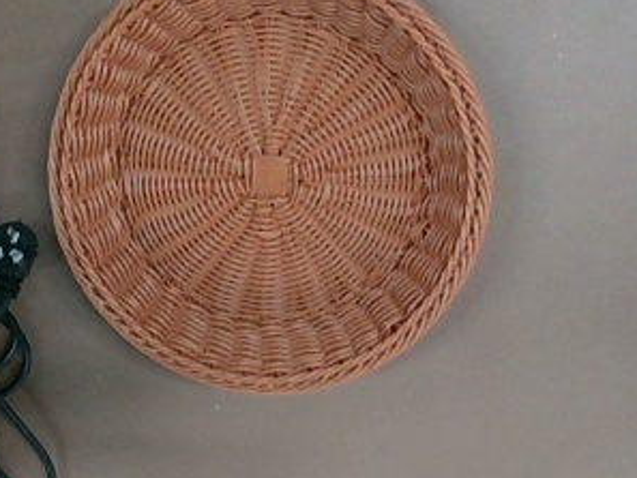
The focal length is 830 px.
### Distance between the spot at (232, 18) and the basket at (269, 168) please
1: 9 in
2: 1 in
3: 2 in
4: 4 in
4: 4 in

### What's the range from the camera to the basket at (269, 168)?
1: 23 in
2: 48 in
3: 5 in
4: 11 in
1: 23 in

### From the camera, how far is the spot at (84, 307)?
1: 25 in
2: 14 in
1: 25 in

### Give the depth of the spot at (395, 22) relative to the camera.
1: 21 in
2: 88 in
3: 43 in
1: 21 in

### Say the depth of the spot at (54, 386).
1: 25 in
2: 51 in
1: 25 in

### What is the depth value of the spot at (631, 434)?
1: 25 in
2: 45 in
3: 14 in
1: 25 in

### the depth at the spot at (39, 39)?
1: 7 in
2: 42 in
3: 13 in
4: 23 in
4: 23 in

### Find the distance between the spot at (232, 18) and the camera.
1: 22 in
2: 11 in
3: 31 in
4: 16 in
1: 22 in

